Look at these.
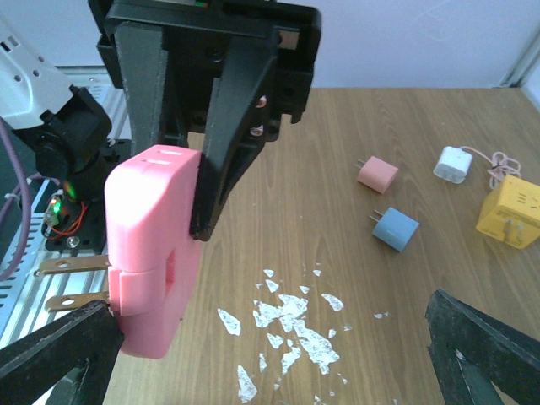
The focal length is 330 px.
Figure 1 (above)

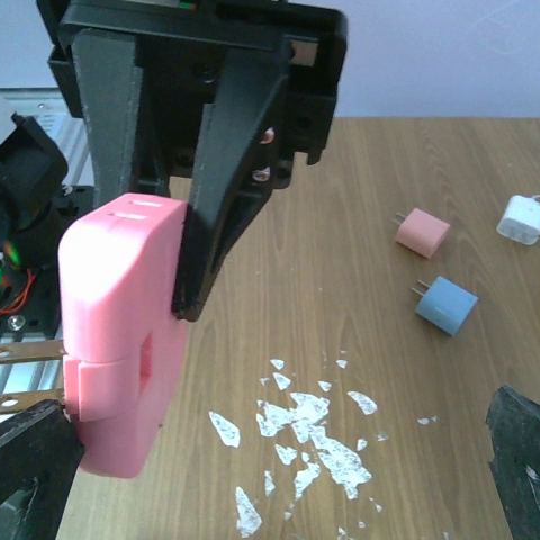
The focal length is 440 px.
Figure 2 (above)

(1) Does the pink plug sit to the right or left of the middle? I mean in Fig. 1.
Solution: Right.
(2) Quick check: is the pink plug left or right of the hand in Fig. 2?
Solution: Right.
